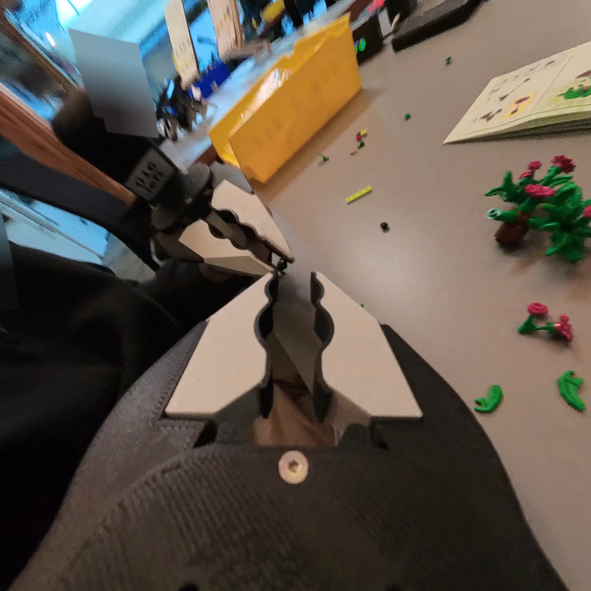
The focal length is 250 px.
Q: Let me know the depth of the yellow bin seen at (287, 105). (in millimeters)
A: 434 millimeters
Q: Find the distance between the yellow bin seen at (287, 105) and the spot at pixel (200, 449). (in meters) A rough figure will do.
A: 0.53 meters
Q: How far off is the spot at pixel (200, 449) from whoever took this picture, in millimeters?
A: 53 millimeters
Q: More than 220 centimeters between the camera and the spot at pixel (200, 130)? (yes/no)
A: No
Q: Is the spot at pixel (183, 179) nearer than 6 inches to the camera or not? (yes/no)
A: No
